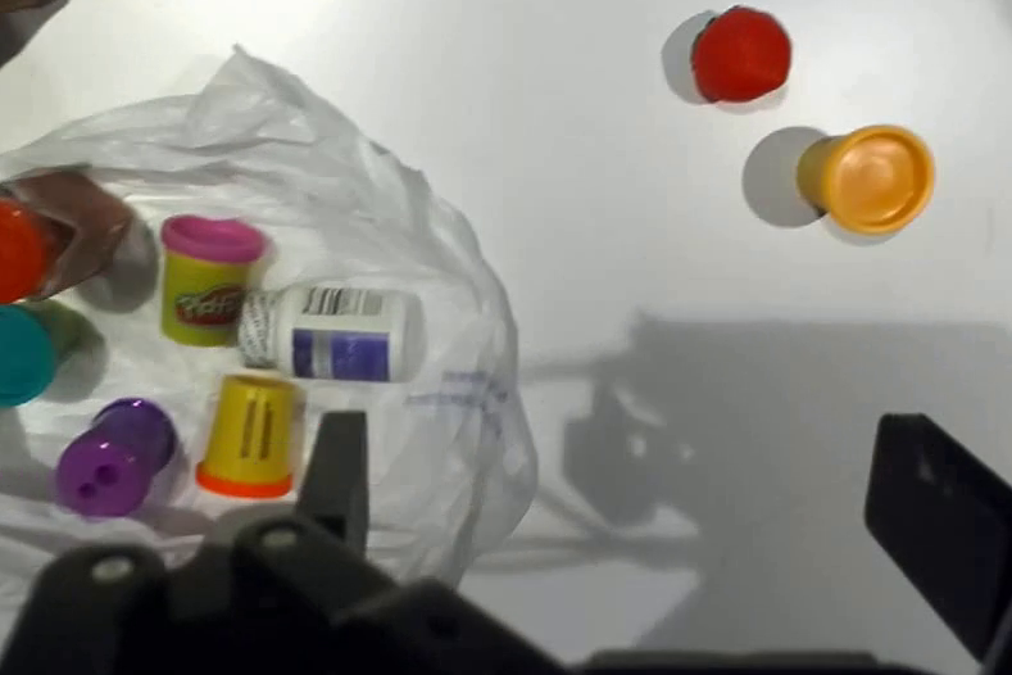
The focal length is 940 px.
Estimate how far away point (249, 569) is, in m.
0.11
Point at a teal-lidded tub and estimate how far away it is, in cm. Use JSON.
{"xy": [0, 357], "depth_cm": 45.9}
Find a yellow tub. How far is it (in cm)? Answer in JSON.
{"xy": [250, 434], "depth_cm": 47.7}
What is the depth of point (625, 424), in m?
0.52
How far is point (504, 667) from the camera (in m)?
0.09
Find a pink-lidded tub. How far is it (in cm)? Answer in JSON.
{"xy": [210, 291], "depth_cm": 46.3}
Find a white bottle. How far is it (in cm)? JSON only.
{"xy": [346, 334], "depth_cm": 45.5}
